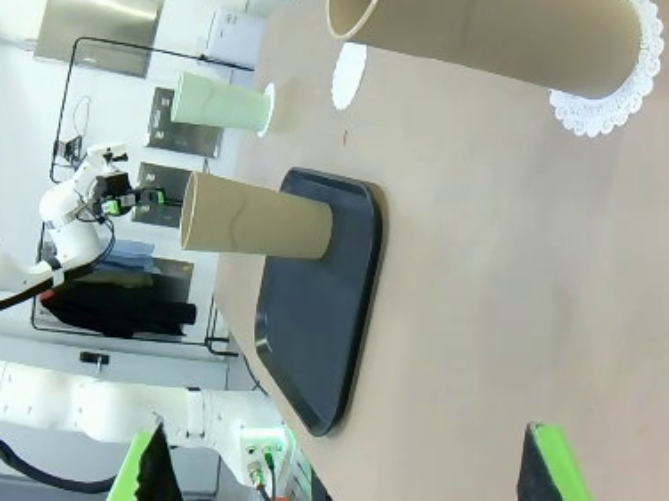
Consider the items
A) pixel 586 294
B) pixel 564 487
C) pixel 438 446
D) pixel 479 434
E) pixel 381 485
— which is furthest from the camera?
pixel 381 485

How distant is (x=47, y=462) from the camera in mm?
4240

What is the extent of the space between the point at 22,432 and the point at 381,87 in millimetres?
4448

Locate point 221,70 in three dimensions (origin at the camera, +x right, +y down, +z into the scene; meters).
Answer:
(-0.787, -1.258, 4.330)

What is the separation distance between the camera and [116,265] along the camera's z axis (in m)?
4.244

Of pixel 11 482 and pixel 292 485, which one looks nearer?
pixel 292 485

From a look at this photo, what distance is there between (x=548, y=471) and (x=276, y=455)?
3.571 ft

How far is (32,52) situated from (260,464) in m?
3.749

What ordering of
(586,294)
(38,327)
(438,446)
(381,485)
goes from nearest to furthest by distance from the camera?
(586,294), (438,446), (381,485), (38,327)

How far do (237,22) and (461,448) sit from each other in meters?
4.324

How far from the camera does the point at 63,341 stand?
420.4cm

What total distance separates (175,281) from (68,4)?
2.073m

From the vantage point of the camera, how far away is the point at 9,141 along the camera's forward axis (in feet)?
12.796

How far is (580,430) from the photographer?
32.4cm

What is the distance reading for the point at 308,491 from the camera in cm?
106.5

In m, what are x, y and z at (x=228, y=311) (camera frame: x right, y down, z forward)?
(-0.190, 0.110, 1.145)

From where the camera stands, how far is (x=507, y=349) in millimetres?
398

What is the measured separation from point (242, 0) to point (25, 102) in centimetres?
166.9

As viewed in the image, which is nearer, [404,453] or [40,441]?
[404,453]

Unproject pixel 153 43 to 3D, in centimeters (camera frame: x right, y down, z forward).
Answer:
(-123.9, -142.4, 416.1)

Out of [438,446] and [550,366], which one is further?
[438,446]

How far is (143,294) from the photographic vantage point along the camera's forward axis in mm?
4333

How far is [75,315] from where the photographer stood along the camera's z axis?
4.182m
